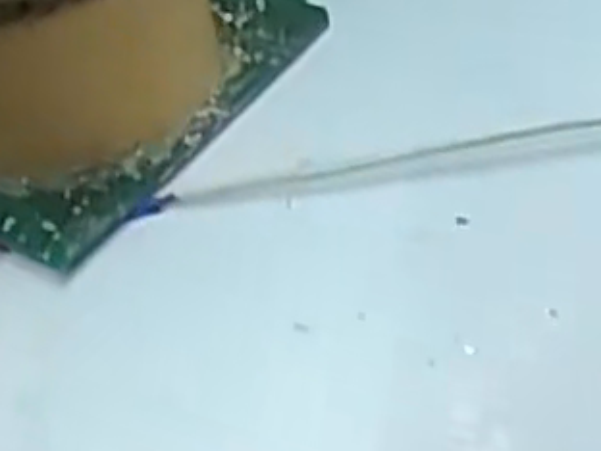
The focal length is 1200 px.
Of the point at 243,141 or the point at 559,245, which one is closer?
the point at 559,245

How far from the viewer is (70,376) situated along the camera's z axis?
0.323 m

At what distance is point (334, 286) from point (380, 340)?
22 mm

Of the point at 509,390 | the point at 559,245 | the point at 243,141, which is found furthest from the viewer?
the point at 243,141

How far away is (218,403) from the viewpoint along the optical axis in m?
0.313

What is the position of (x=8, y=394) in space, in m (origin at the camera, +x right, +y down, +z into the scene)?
(-0.076, 0.044, 0.323)

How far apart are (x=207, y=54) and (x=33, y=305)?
102mm

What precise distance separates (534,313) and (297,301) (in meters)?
0.064

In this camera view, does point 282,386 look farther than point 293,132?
No

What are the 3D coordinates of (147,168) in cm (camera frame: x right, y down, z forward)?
(-4.6, -1.7, 36.9)

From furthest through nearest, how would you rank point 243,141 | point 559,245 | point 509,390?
point 243,141 > point 559,245 > point 509,390

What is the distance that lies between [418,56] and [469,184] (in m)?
0.056

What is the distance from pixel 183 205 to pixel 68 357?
5.9 cm

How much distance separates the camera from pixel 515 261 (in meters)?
0.327

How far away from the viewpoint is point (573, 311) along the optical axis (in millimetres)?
313

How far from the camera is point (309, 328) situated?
32.4 centimetres

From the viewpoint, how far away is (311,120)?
37.3 cm

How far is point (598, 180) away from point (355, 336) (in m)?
0.086

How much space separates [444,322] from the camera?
1.035ft

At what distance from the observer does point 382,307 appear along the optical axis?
12.72 inches

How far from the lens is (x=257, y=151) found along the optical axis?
0.369 m

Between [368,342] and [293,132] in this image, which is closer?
[368,342]

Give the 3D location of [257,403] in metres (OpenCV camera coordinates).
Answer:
(-0.011, 0.045, 0.311)
